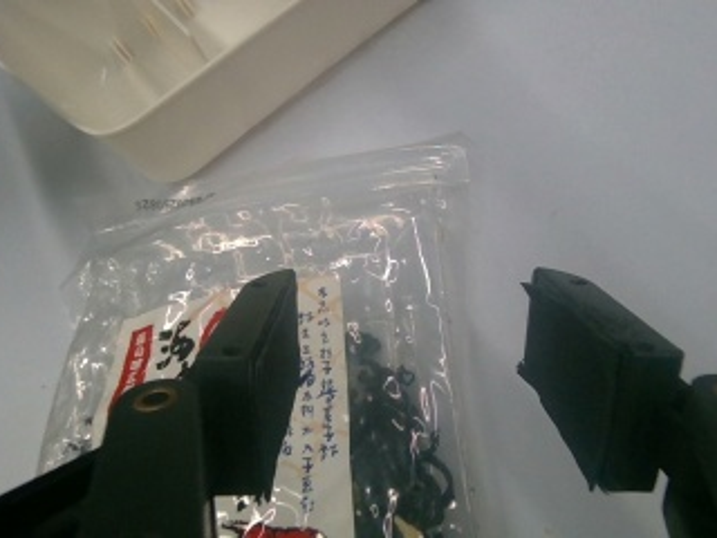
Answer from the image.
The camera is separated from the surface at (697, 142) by 19.5 cm.
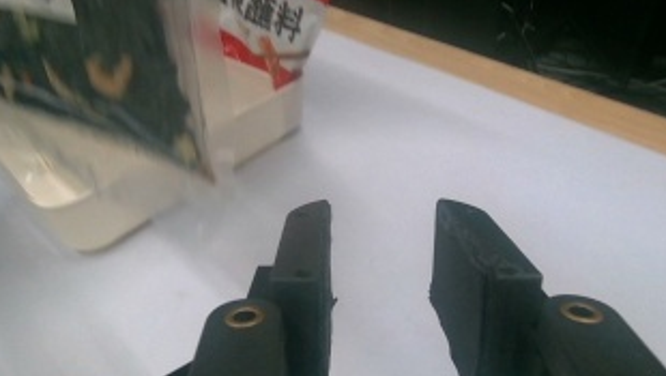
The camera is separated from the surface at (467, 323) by 7.8 cm.
